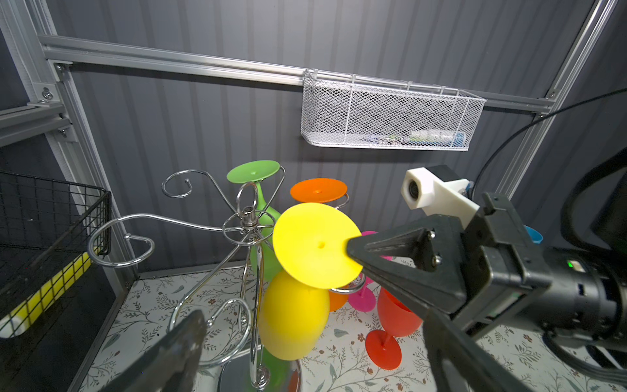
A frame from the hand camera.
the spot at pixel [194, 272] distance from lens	57.9 centimetres.
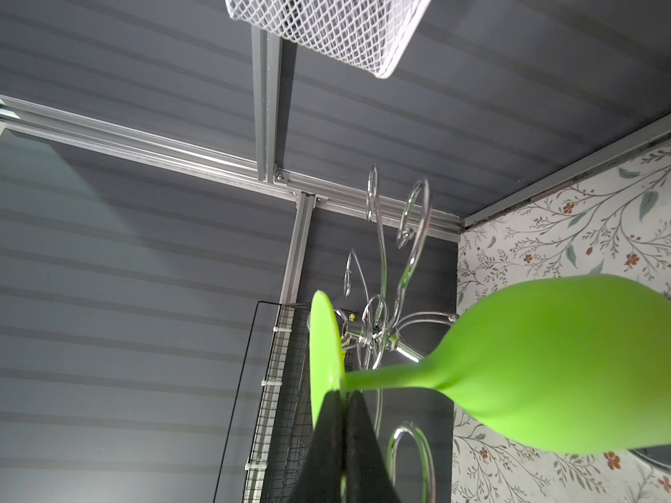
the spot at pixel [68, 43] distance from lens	38.0 centimetres.
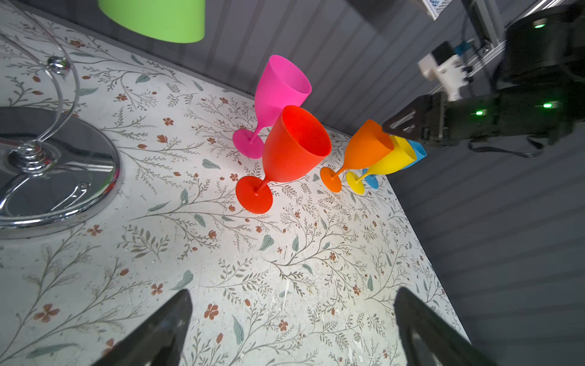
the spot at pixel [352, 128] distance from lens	80.1 centimetres.
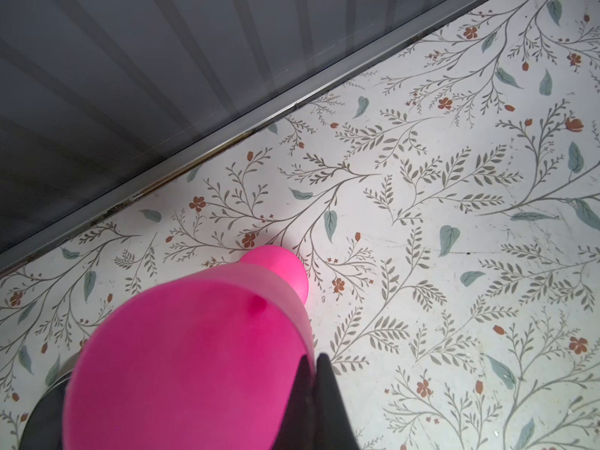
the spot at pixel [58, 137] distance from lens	26.3 centimetres.
